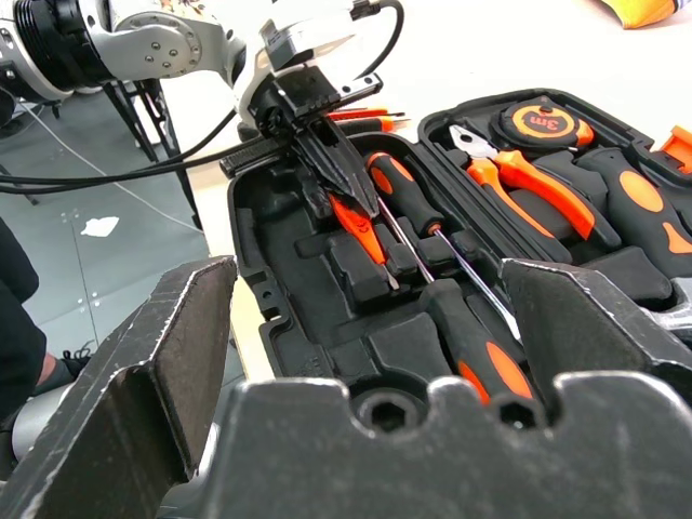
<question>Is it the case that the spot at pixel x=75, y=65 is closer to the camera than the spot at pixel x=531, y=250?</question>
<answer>no</answer>
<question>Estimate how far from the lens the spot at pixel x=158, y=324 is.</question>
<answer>approx. 64 mm</answer>
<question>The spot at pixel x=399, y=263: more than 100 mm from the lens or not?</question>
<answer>yes</answer>
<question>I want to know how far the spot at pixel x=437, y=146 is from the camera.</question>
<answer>approx. 307 mm</answer>
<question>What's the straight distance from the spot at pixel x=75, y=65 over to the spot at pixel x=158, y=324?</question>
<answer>approx. 292 mm</answer>
